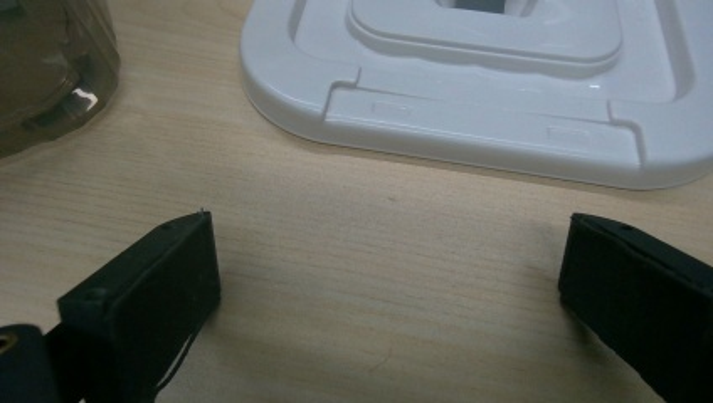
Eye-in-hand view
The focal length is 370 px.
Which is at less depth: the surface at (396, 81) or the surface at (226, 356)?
The surface at (226, 356), I think.

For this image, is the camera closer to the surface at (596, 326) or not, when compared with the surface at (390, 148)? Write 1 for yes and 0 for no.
1

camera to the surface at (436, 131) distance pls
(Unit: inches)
Around 4.3 inches.

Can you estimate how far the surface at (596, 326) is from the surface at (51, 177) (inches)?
My estimate is 6.1 inches.

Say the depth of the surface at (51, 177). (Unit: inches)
That's 4.5 inches.

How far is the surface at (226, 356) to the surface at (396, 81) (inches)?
~3.7 inches

